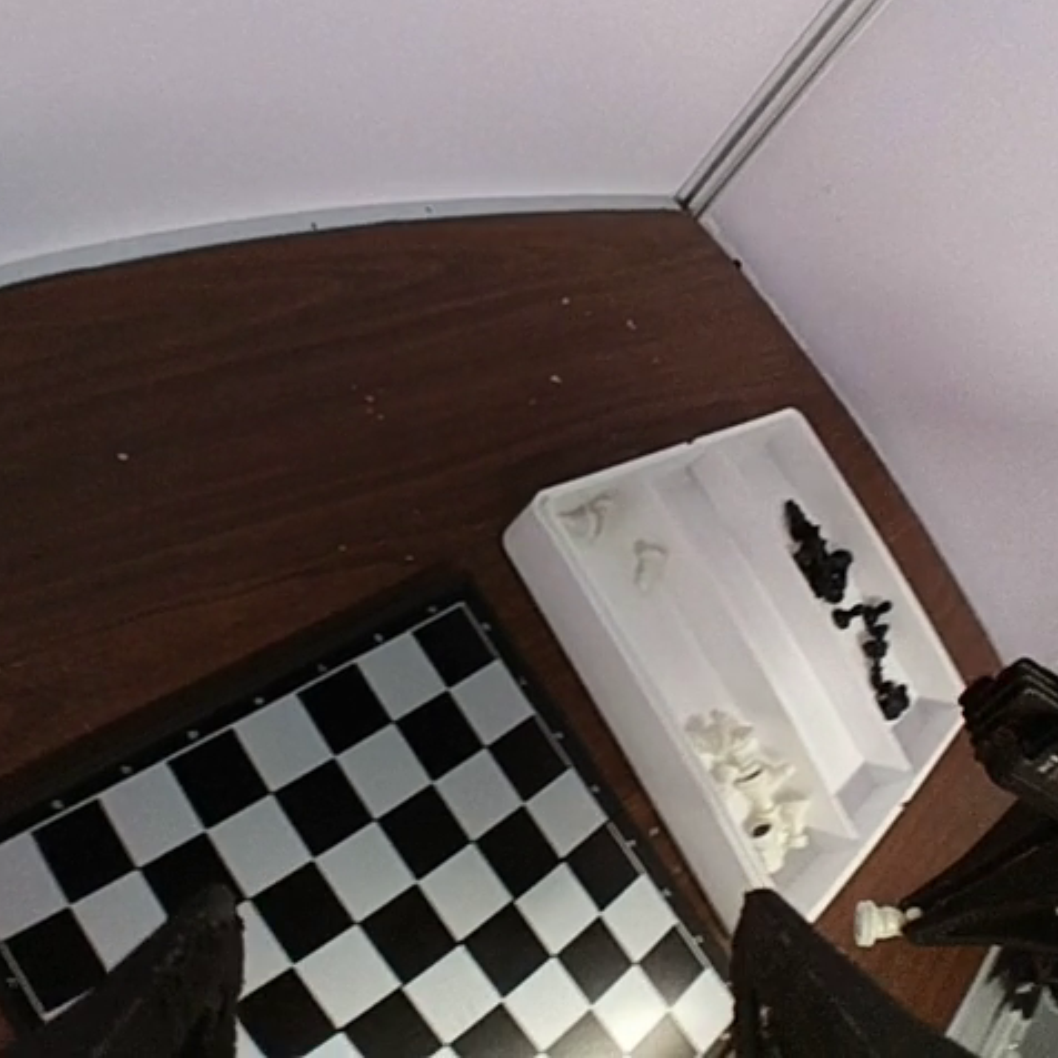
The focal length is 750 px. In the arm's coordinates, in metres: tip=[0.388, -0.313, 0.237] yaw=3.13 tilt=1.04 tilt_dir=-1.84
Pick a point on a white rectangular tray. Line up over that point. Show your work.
White rectangular tray: at (732, 634)
Going straight down, the gripper lands at: (276, 944)
Error right in the picture ≈ 0.236 m
Error up in the picture ≈ 0.174 m
Picture right, in the arm's axes = (cos(yaw), sin(yaw)) = (cos(3.13), sin(3.13)) = (-1.000, 0.012)
Picture up, in the arm's axes = (-sin(yaw), cos(yaw)) = (-0.012, -1.000)
Move = error right × picture right + error up × picture up = 0.236 × (-1.000, 0.012) + 0.174 × (-0.012, -1.000) = (-0.238, -0.171) m
New position = tip + move = (0.388, -0.313) + (-0.238, -0.171) = (0.150, -0.484) m
Distance to move = √((-0.238)² + (-0.171)²) = 0.293 m
Already lined up (within 0.02 m)? 0.293 ≥ 0.02, so no
